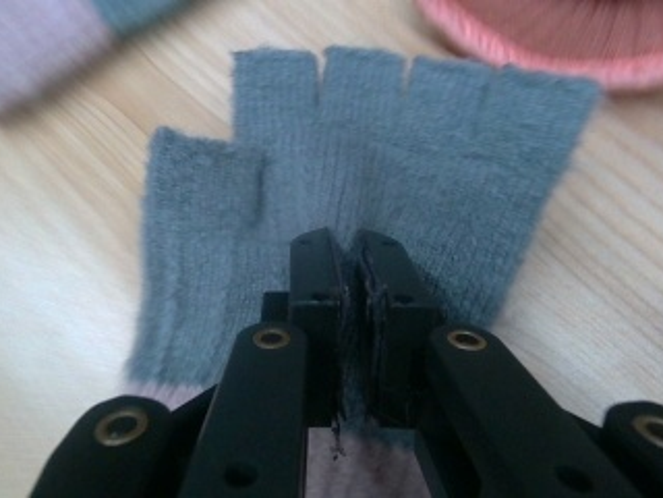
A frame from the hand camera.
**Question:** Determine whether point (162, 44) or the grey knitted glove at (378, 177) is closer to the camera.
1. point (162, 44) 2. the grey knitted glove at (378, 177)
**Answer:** 2

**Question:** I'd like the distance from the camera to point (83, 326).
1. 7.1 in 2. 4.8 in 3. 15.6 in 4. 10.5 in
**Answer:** 2

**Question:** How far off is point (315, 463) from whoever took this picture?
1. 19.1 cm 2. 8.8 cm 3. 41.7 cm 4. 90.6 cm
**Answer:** 2

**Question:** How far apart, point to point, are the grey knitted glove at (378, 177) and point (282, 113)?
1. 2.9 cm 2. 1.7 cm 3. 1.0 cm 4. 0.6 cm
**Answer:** 1

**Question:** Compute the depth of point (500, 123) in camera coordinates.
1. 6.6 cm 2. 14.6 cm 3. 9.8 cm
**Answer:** 3

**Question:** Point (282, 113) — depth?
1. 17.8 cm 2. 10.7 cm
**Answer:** 2

